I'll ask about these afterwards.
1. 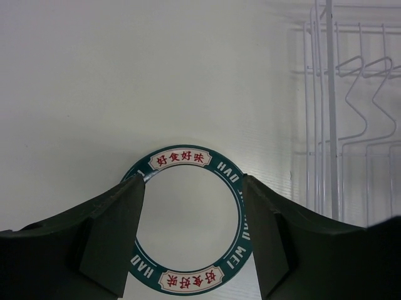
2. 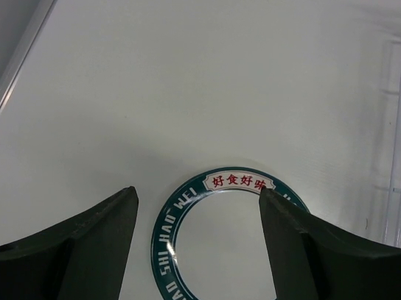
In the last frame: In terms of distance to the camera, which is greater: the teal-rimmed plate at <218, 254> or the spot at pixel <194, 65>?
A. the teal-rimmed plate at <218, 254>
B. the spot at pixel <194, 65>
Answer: B. the spot at pixel <194, 65>
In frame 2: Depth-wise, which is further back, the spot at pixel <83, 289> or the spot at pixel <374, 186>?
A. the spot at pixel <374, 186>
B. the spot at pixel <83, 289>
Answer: A. the spot at pixel <374, 186>
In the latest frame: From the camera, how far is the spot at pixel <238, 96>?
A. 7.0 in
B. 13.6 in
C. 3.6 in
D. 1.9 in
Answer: B. 13.6 in
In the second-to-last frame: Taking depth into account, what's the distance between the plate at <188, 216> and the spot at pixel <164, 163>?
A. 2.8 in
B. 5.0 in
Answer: A. 2.8 in
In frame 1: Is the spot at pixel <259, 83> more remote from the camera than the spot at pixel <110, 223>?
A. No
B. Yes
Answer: B. Yes
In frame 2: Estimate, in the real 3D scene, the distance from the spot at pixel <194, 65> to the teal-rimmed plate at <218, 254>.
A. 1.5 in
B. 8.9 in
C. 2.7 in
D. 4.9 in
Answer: B. 8.9 in
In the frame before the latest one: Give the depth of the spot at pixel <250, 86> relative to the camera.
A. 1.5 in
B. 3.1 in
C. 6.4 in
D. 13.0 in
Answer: D. 13.0 in
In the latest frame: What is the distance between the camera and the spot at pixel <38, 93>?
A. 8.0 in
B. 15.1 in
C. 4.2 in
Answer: B. 15.1 in
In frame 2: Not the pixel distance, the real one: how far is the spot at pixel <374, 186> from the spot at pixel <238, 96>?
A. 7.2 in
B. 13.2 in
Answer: A. 7.2 in
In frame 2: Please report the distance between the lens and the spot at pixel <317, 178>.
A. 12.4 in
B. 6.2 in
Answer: A. 12.4 in
